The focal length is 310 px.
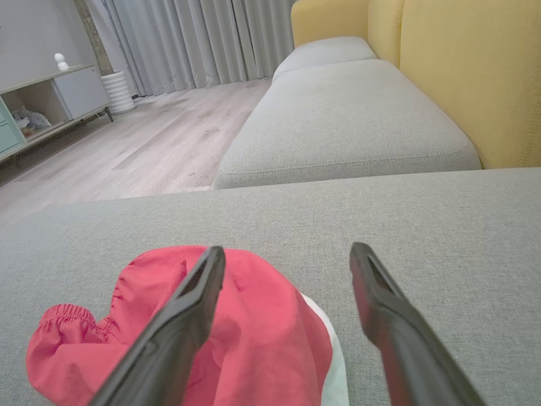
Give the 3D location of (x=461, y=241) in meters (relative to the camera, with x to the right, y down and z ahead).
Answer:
(0.192, 0.039, 0.300)

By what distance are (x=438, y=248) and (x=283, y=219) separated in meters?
0.179

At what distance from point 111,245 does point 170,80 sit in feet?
12.880

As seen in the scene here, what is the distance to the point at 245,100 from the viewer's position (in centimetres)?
285.7

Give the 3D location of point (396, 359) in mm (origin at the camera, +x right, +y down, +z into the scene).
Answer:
(29, 36, 67)

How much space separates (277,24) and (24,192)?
2.873m

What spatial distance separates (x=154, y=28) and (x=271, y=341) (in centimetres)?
424.0

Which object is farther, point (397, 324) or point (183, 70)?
point (183, 70)

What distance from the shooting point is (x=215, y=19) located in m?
3.513

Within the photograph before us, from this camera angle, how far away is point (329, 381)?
21.0cm

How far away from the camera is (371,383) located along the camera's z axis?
0.667 feet

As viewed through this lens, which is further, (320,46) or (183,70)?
(183,70)

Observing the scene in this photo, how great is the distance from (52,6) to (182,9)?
121.9cm

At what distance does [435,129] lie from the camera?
65.2 centimetres

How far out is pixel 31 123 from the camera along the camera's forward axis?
241.2 cm

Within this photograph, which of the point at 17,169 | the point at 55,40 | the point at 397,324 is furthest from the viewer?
the point at 55,40

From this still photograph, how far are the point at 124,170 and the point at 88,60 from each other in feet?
6.803

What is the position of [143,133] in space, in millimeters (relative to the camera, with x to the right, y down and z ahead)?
(-971, -522, 2451)

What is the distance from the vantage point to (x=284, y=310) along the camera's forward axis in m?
0.170

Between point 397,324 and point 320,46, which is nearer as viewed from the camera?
point 397,324

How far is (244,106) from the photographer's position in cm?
265.0

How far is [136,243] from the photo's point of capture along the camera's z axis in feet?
1.331

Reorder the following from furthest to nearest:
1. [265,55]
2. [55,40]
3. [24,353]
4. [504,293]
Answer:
[265,55]
[55,40]
[24,353]
[504,293]
